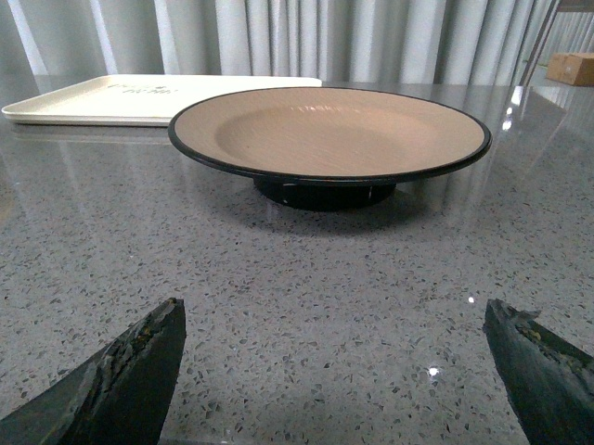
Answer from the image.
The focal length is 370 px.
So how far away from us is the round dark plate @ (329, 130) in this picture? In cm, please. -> 33.3 centimeters.
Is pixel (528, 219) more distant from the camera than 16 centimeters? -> Yes.
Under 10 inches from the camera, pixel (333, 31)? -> No.
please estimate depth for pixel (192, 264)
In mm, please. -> 202 millimeters.
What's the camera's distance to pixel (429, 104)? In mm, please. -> 317 millimeters.
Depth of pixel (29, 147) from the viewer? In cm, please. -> 37.3 centimeters.
